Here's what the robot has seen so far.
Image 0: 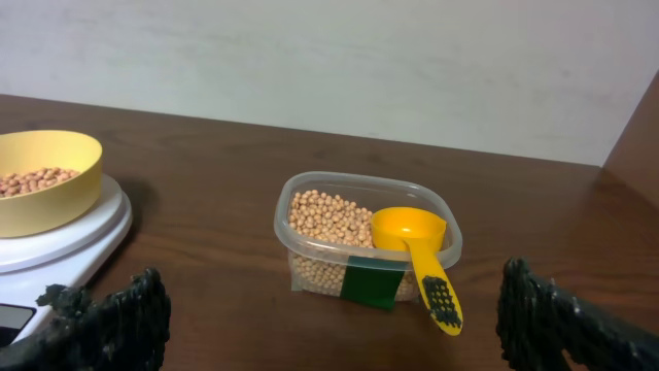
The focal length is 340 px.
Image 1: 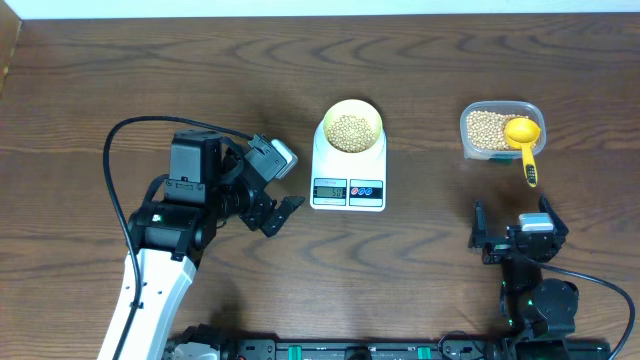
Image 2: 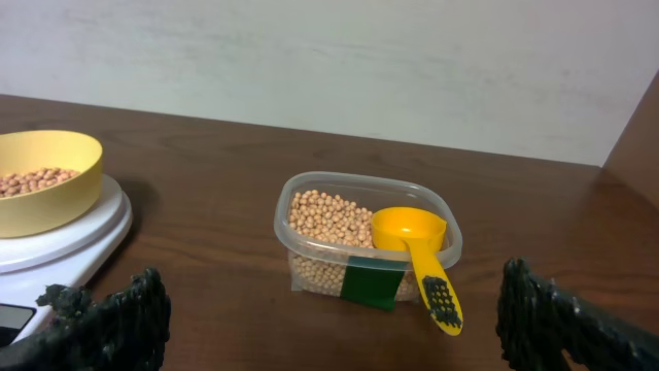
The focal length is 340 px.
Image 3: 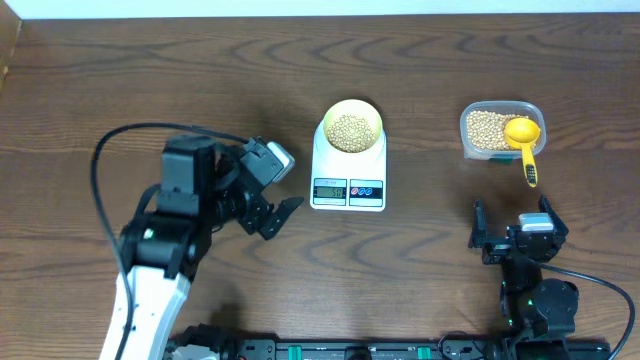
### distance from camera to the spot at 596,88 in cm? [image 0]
60.7 cm

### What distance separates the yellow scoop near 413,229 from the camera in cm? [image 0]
30.7 cm

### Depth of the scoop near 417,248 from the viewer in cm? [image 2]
25.6 cm

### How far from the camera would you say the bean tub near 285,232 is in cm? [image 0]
26.0 cm

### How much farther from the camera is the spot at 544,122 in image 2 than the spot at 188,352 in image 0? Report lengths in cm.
39.4 cm

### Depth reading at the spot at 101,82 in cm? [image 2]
56.2 cm

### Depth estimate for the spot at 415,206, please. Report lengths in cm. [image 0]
34.3 cm

